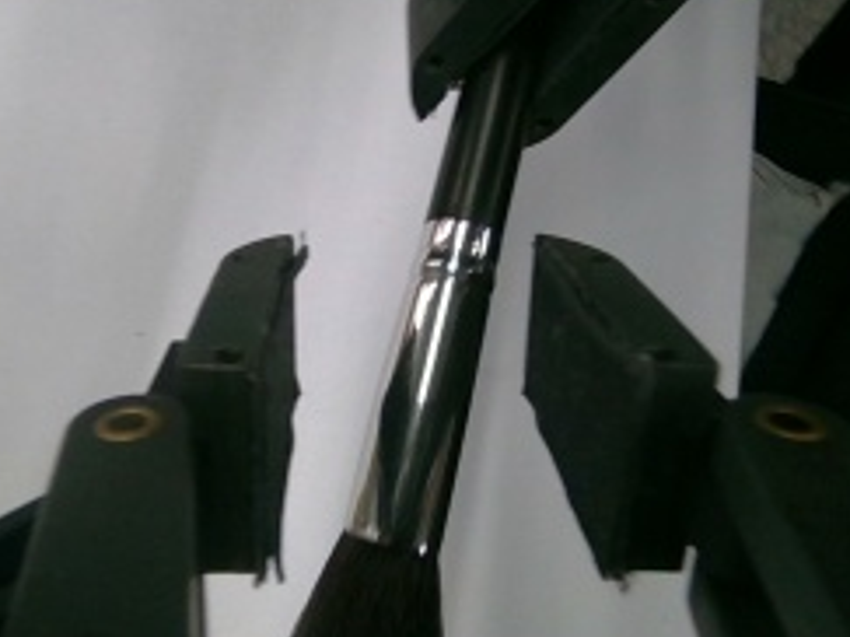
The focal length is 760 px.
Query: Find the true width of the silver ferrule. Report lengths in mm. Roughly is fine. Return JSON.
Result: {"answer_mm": 13}
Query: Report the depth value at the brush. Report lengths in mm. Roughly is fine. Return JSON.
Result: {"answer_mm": 78}
